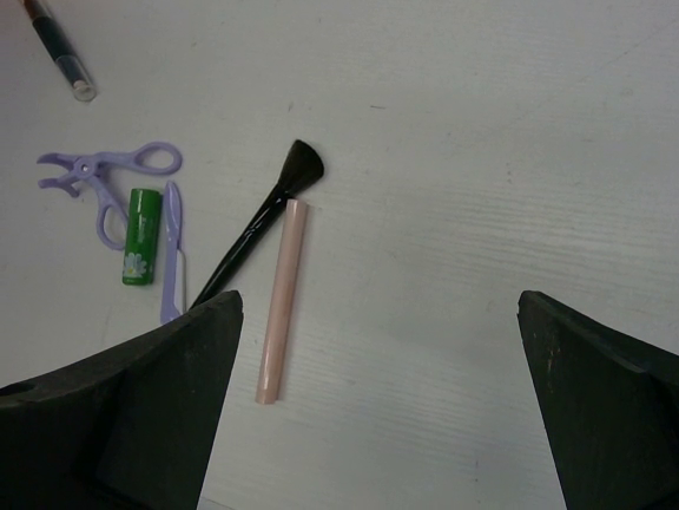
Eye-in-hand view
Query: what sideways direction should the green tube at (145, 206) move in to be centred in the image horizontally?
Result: Right
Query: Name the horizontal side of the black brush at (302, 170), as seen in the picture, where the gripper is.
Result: Right
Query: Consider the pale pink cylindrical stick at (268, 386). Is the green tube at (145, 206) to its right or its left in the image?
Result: Left
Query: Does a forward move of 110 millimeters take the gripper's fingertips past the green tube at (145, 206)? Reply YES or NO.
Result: NO
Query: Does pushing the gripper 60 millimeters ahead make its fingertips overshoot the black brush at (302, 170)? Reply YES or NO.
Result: NO
